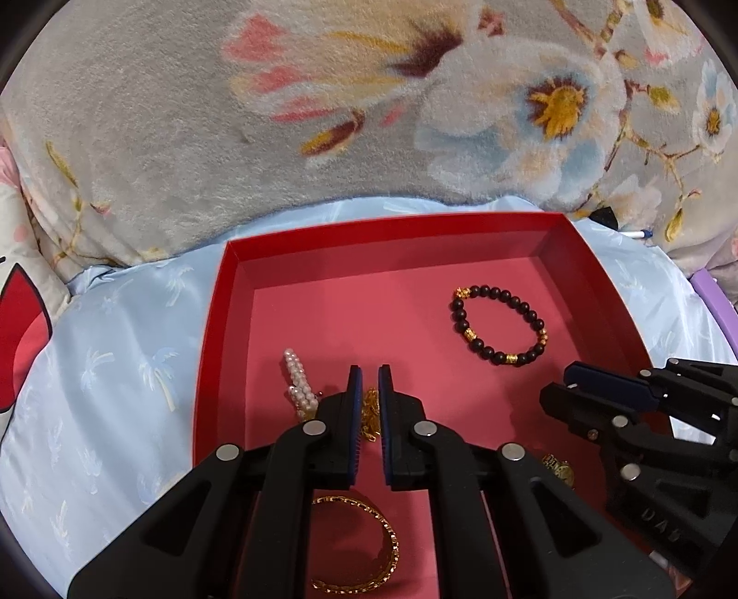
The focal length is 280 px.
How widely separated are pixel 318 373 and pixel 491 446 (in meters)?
0.108

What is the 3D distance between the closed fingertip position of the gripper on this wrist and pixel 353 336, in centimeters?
4.5

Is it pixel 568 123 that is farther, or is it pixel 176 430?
pixel 568 123

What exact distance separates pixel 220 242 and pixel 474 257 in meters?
0.236

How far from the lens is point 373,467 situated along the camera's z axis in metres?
0.128

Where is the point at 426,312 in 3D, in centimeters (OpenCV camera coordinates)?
(3.7, 0.9, 18.2)

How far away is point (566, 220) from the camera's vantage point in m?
0.168

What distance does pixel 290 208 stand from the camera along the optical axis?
0.832 feet

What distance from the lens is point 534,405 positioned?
14.2 centimetres

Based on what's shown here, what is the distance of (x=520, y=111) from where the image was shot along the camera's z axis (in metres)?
0.172

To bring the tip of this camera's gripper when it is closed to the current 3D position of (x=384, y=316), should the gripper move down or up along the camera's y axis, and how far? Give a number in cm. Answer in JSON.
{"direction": "up", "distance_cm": 2.4}

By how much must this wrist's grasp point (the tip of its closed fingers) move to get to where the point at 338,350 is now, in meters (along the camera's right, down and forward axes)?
(-0.018, -0.004, 0.038)

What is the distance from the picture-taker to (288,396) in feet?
0.497

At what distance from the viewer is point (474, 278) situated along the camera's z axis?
19.7 centimetres

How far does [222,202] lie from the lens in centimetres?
23.2

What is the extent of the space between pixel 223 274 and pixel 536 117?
0.879 ft

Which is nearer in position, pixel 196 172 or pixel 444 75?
pixel 444 75

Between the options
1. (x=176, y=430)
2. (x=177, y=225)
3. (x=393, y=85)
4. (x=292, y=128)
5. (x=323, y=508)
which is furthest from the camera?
(x=177, y=225)

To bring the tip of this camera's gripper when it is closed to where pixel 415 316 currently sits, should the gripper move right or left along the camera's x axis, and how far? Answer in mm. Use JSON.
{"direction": "right", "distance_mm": 30}

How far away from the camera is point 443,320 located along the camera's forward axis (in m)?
0.179

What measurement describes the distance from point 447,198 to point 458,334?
15.1cm

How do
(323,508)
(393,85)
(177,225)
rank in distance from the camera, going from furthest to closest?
(177,225) > (393,85) > (323,508)

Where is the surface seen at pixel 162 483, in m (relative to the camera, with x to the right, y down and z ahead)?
(-0.130, 0.116, 0.113)

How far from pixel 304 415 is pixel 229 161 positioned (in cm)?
20.5

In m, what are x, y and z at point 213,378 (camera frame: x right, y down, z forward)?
(-0.076, 0.039, 0.119)

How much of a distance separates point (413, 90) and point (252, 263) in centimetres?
17.0
